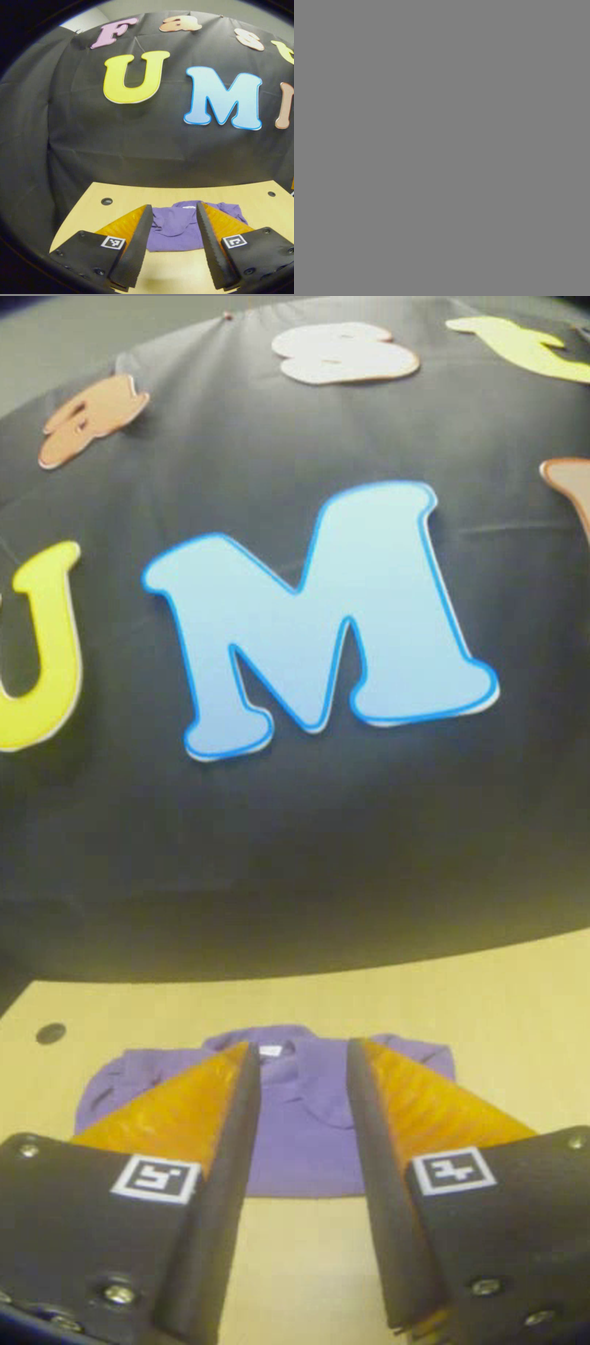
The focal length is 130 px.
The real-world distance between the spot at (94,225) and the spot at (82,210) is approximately 0.124 meters.
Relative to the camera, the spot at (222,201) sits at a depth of 0.506 meters.
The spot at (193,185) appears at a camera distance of 0.657 meters.
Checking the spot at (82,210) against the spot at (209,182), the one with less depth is the spot at (82,210).
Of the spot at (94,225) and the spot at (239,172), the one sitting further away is the spot at (239,172).
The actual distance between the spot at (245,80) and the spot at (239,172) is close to 0.565 meters.
